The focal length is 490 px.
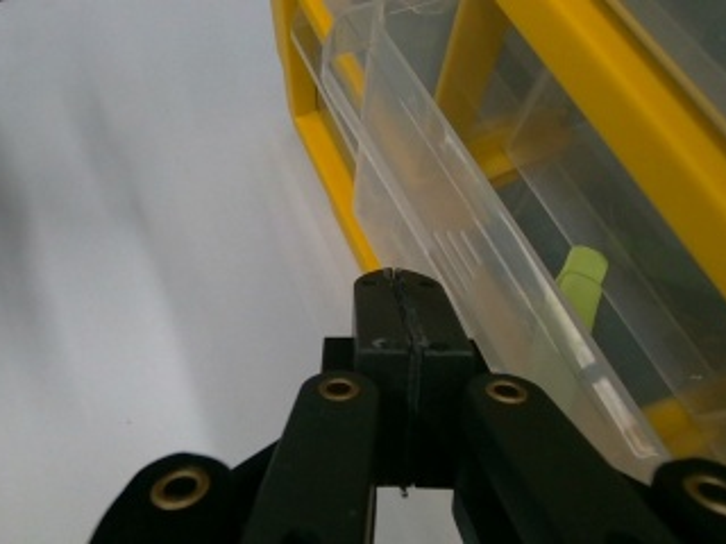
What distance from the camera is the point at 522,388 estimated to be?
0.257ft

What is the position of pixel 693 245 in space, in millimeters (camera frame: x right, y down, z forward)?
(54, -4, 82)

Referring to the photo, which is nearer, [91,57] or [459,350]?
[459,350]

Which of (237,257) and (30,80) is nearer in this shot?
(237,257)

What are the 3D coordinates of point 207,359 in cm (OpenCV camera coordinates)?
(-8.9, 5.0, 27.8)

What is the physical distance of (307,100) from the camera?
30.9 centimetres

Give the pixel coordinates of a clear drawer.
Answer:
(452, 243)

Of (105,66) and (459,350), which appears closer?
(459,350)

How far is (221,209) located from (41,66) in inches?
7.18

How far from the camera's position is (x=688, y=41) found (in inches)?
3.15

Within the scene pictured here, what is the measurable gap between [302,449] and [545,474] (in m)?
0.03

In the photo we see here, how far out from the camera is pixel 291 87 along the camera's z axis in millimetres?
296

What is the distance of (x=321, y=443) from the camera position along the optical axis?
0.212ft

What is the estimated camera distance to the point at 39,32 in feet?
1.18

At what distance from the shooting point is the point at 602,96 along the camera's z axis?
0.09m

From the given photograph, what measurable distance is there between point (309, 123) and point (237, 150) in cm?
5.6

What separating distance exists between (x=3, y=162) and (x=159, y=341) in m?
0.17

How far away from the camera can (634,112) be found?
8.5 cm
